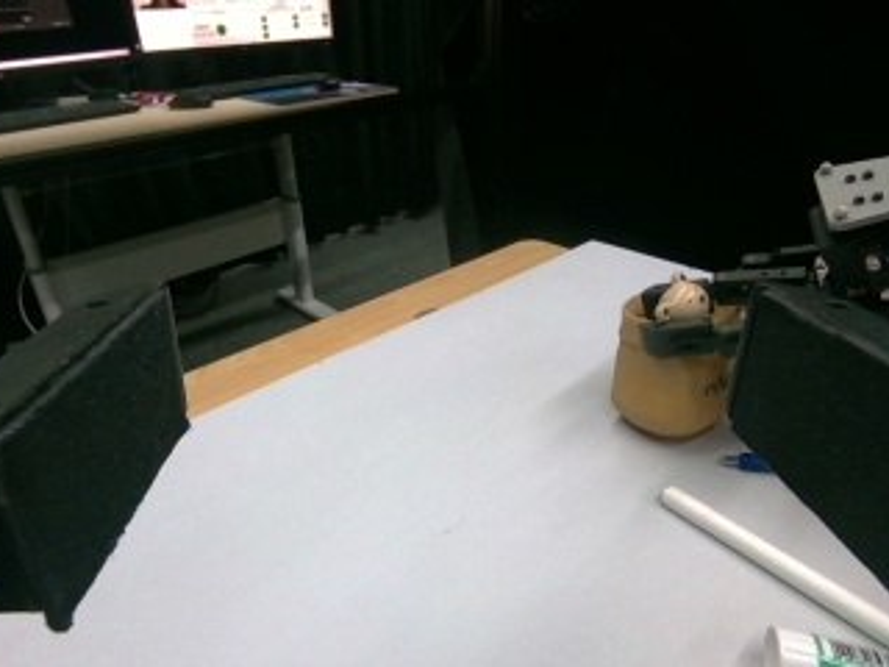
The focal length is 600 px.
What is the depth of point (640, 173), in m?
1.182
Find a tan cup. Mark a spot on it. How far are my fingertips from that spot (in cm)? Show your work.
Where the fingertips would meet: pixel (469, 368), depth ≈ 11.2 cm
Tan cup: pixel (670, 393), depth ≈ 38.0 cm
Forward = object depth - fingertip depth = 38.0 - 11.2 = 26.8 cm
Right of the fingertips ≈ 15.4 cm
Down from the fingertips ≈ 3.2 cm
Total distance = √(forward² + right² + down²) = √(26.8² + 15.4² + 3.2²) = 31.1 cm
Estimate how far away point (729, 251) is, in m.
1.037
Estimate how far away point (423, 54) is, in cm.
269.1
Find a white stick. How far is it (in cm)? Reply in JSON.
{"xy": [820, 590], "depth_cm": 29.3}
